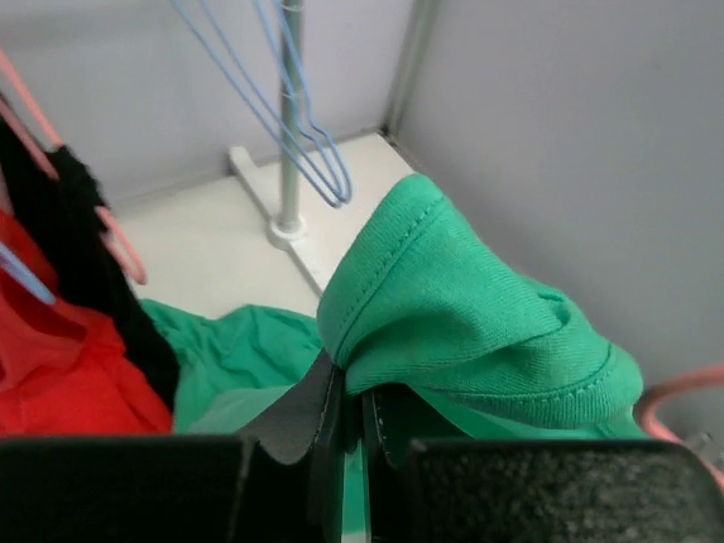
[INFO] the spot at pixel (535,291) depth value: 10.4 centimeters.
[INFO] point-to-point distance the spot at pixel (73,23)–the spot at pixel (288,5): 26.3 centimeters.
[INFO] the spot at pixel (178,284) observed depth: 67.6 centimeters.
